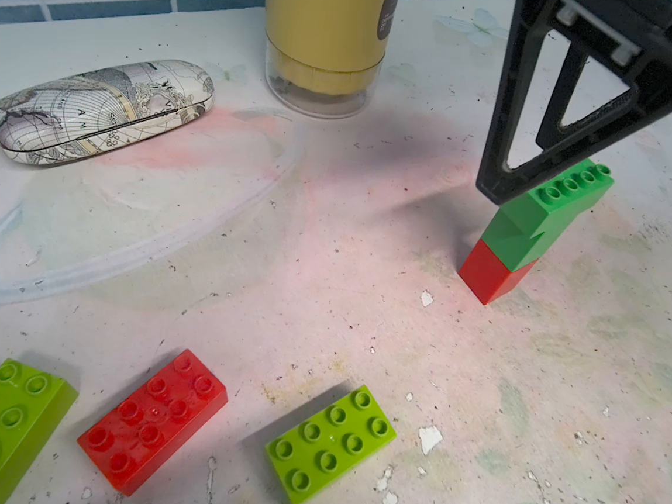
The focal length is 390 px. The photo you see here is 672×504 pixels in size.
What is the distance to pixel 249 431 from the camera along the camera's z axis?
212mm

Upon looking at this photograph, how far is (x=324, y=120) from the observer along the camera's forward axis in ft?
1.26

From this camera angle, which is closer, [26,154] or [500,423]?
[500,423]

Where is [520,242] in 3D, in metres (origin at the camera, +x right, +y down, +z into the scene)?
(0.115, -0.004, 0.244)

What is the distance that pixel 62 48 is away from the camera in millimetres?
384

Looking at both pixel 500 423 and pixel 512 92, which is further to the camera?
pixel 500 423

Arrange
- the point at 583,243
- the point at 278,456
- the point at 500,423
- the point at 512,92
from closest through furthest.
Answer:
the point at 512,92 → the point at 278,456 → the point at 500,423 → the point at 583,243

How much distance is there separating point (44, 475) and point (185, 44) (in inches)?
14.79

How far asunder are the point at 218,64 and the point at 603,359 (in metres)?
0.42

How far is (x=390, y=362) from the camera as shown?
0.812 ft

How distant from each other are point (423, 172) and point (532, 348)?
171 mm

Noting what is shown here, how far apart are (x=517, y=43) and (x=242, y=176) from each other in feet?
0.74

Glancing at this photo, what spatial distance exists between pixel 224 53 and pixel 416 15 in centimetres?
27.4

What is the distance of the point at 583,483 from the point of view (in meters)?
0.22

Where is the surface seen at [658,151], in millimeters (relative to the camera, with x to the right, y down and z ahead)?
(376, -107, 461)

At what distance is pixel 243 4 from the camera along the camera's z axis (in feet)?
1.65

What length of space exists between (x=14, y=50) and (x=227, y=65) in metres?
0.18

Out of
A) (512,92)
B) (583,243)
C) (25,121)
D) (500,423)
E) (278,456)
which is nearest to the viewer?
(512,92)

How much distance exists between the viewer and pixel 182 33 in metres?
0.43

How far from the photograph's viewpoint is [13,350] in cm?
21.9

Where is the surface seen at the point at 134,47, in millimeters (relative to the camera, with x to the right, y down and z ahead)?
(-193, -182, 404)

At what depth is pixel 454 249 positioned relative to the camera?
31.4 centimetres

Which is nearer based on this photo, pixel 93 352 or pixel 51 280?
pixel 93 352
